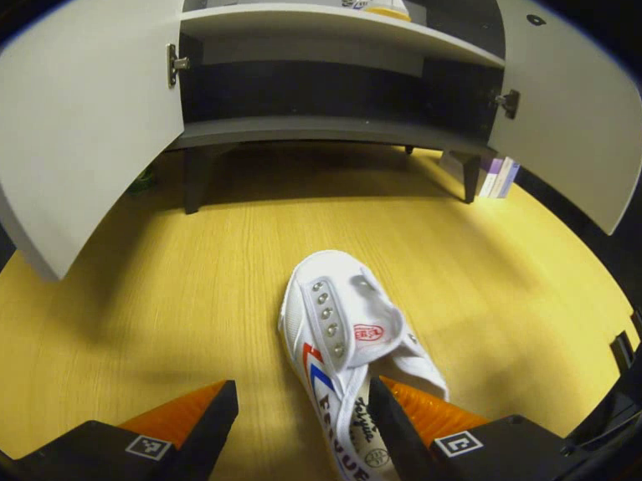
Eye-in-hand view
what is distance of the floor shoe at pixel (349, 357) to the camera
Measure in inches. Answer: about 5.5 inches
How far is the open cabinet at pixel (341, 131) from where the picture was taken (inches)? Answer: about 10.9 inches
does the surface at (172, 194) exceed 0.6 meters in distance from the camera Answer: no
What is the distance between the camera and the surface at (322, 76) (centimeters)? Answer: about 43.0 centimeters
